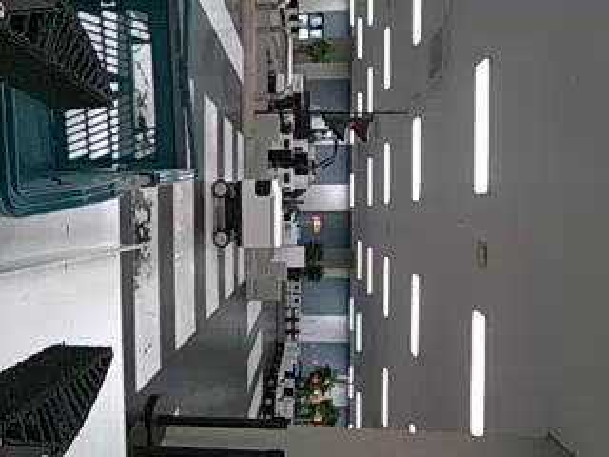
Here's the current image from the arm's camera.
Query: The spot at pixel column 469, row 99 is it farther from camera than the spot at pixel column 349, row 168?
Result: No
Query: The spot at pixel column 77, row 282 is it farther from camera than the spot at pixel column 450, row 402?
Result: No
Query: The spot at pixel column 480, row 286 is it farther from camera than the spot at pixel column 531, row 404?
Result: Yes
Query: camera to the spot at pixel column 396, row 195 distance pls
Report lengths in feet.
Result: About 26.2 ft
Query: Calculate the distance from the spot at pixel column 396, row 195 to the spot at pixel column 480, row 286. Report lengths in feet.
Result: About 13.1 ft
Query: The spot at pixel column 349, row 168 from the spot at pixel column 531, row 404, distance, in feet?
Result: About 33.3 ft
